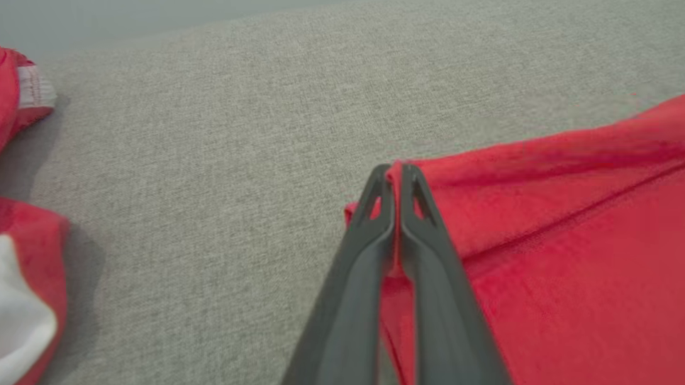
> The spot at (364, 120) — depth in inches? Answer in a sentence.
From where the picture was taken, the spot at (364, 120) is about 6.9 in away.
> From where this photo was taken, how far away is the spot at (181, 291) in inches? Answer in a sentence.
The spot at (181, 291) is at a depth of 5.4 in.
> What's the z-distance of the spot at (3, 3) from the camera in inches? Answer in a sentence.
Along the camera's viewing axis, the spot at (3, 3) is 18.3 in out.
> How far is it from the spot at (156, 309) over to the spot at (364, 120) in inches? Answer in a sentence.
From the spot at (156, 309) to the spot at (364, 120) it is 4.6 in.
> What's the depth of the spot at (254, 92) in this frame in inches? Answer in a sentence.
In this image, the depth of the spot at (254, 92) is roughly 7.8 in.
